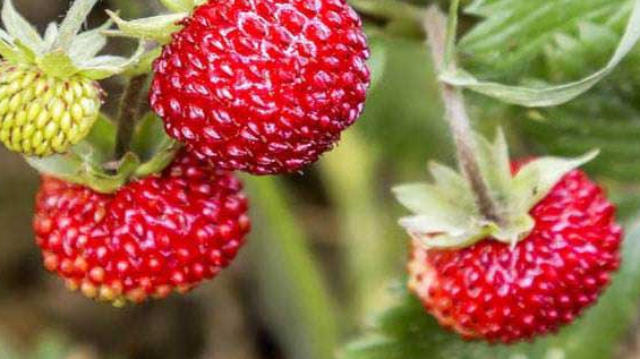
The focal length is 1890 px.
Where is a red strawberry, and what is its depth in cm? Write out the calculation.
Location: (263, 75)
Edges: (165, 127), (360, 23)
Apparent span = √((360 - 165)² + (127 - 23)²) = 221 px
True span ≈ 1.4 cm
Distance = focal length × true span / apparent span = 1890 × 1.4 / 221 = 12.0 cm
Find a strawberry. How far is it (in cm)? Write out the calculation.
Location: (510, 253)
Edges: (408, 264), (621, 232)
Apparent span = √((621 - 408)² + (264 - 232)²) = 215 px
True span ≈ 1.5 cm
Distance = focal length × true span / apparent span = 1890 × 1.5 / 215 = 13.2 cm
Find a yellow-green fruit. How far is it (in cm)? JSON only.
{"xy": [40, 109], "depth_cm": 12.0}
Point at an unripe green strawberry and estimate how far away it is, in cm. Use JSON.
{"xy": [44, 83], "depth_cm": 12.1}
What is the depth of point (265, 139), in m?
0.120
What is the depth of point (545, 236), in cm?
13.5
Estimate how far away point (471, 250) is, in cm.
13.4
